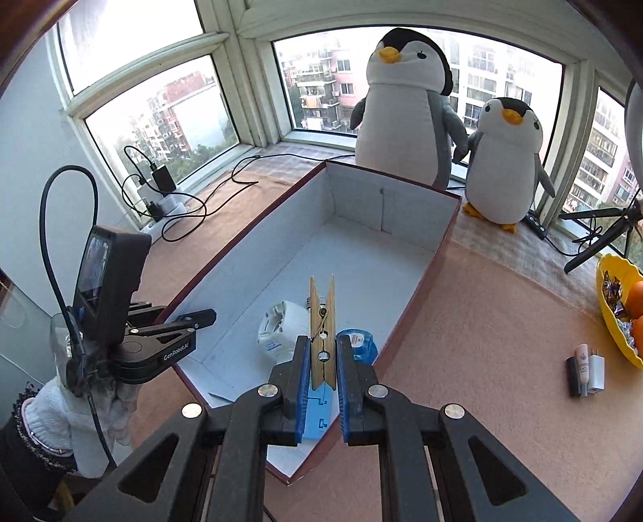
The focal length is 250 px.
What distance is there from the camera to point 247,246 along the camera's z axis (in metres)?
0.266

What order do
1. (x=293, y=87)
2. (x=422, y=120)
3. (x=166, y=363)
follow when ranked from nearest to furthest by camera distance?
(x=166, y=363), (x=422, y=120), (x=293, y=87)

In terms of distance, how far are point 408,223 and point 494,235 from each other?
162 mm

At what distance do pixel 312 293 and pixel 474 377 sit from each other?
21.5 cm

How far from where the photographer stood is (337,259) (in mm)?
338

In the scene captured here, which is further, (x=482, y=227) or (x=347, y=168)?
(x=482, y=227)

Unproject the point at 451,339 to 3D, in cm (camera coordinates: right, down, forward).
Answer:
(14.5, 6.8, 24.8)

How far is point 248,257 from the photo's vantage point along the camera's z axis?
0.275 m

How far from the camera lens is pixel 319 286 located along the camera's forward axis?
1.039ft

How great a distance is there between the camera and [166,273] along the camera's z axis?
1.255 ft

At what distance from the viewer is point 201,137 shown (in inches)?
20.64

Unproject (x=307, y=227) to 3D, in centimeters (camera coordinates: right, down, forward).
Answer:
(-2.2, -7.3, 34.8)

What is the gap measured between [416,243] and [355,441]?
311 mm

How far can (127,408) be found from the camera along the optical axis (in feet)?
0.443

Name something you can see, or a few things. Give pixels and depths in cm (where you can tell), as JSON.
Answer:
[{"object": "bench", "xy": [502, 321], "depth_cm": 24.5}, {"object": "blue bottle", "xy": [360, 343], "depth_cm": 22.8}, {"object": "box", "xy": [439, 246]}]

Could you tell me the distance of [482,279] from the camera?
0.933 feet

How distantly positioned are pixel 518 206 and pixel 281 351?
39.2 cm

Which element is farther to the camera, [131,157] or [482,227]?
[131,157]
